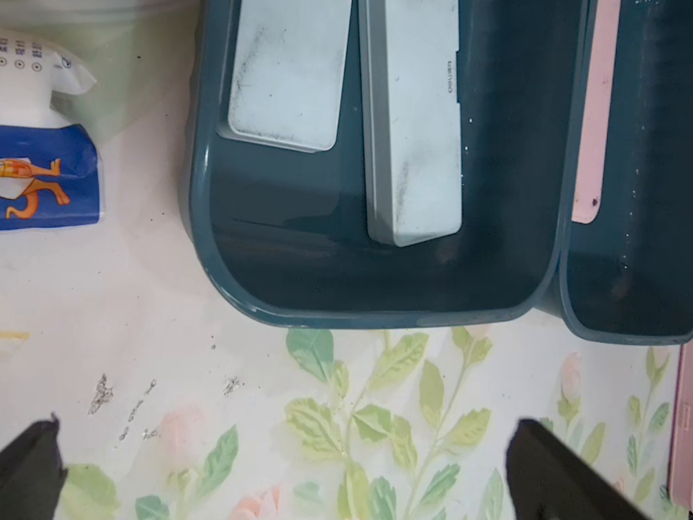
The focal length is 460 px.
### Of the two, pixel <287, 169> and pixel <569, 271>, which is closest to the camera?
pixel <287, 169>

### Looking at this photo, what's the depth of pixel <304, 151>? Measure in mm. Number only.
268

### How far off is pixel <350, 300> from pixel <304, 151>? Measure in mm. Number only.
89

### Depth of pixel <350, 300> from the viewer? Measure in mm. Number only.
235

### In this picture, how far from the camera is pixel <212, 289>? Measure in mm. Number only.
248

